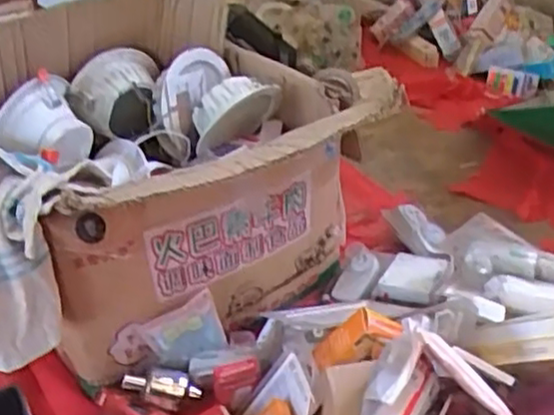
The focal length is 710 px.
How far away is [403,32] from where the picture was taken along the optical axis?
2.213 meters

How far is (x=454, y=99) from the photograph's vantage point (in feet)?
5.968

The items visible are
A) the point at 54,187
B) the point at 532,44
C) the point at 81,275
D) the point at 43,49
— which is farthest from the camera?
the point at 532,44

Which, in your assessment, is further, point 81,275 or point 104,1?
point 104,1

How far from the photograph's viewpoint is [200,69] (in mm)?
1273

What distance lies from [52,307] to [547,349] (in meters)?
0.611

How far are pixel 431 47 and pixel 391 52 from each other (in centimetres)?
12.2

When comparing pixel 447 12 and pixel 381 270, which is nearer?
pixel 381 270

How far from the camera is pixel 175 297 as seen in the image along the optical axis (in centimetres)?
102.5

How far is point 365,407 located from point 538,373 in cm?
27.4

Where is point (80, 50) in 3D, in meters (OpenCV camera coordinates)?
(-0.347, -0.278, 1.297)

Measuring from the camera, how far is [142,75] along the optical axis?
1.267 m

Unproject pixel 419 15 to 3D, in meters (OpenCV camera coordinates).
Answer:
(0.433, -0.582, 2.156)

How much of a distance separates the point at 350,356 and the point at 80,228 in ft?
1.263

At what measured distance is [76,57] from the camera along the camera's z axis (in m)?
1.302

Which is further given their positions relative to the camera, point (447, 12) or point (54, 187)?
point (447, 12)

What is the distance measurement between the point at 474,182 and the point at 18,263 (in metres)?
0.997

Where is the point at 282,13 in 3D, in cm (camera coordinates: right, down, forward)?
(2.0, -60.5, 224.9)

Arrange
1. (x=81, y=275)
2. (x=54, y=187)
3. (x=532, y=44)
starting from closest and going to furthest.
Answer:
1. (x=54, y=187)
2. (x=81, y=275)
3. (x=532, y=44)

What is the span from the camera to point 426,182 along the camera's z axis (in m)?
1.595

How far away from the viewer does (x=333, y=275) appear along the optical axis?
4.214 feet

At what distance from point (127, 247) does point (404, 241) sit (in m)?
0.569

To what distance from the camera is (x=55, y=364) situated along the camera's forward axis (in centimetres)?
112.3
